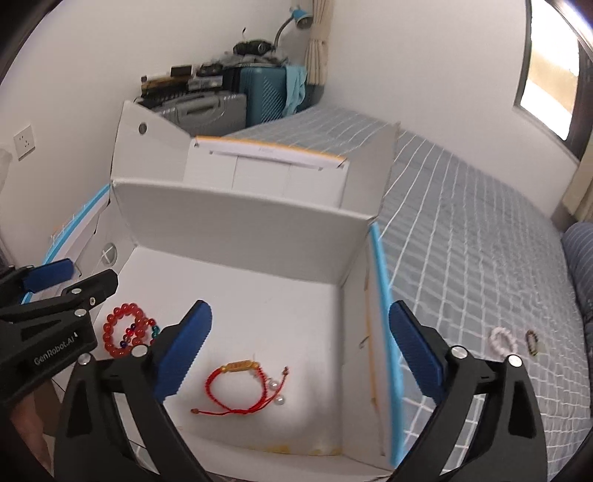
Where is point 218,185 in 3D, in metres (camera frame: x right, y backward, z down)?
(-0.174, -0.441, -0.117)

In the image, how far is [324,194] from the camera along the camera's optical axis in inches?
17.86

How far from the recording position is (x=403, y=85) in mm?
837

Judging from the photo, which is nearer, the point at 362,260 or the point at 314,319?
the point at 362,260

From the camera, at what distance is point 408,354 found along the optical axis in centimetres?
8.6

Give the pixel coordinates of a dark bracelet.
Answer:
(532, 339)

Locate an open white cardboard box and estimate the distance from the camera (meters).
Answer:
(237,226), 0.254 meters

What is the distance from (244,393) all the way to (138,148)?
1.172 ft

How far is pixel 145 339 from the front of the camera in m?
0.201

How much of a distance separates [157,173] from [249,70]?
699mm

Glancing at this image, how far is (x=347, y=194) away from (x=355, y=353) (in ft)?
0.958

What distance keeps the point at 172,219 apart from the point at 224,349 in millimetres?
168

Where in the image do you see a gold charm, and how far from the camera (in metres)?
(239, 366), 0.210 metres

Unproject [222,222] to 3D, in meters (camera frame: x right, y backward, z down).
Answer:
(-0.093, -0.251, -0.023)

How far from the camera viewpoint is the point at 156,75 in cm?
52.7

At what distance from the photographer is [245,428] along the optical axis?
0.165m

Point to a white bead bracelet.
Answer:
(502,340)

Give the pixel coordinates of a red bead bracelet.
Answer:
[122, 329]

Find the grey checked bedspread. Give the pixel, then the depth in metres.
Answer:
(463, 259), 0.415 metres

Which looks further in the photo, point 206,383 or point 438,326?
point 438,326

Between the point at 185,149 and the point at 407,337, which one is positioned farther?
the point at 185,149

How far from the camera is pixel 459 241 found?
47.0 cm

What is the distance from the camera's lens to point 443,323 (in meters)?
0.287
